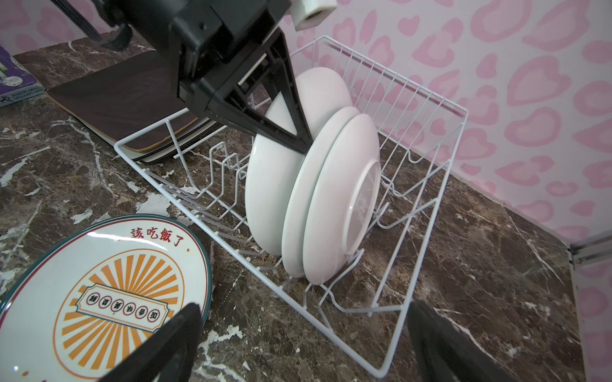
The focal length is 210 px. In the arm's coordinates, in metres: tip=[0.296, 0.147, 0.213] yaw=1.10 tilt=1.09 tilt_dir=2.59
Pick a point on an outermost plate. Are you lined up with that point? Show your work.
Outermost plate: at (268, 198)
Going straight down, the gripper lands at: (274, 339)
Offset right in the picture: about -0.020 m
Offset up in the picture: about 0.088 m
Picture right, in the arm's axes = (cos(yaw), sin(yaw)) = (cos(1.10), sin(1.10)) = (0.454, 0.891)
Picture up, in the arm's axes = (-sin(yaw), cos(yaw)) = (-0.891, 0.454)
Move = offset right * picture right + offset up * picture up = -0.020 * (0.454, 0.891) + 0.088 * (-0.891, 0.454) = (-0.087, 0.022) m
Target = tip + move = (0.296, 0.147) + (-0.087, 0.022) = (0.209, 0.169) m
Length of the move = sqrt((-0.087)^2 + 0.022^2) = 0.090 m
Lined up (within 0.02 m)? 0.090 >= 0.02, so no
